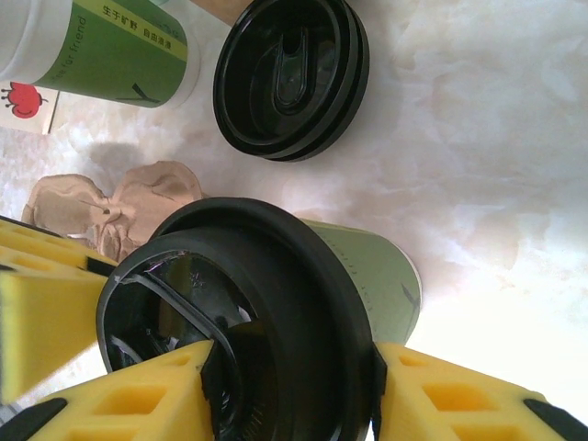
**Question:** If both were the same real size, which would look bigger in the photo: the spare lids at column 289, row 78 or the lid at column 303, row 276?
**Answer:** the lid

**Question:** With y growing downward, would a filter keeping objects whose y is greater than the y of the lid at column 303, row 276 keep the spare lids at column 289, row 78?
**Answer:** no

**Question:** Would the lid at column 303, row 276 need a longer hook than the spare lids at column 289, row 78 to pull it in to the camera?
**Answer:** no

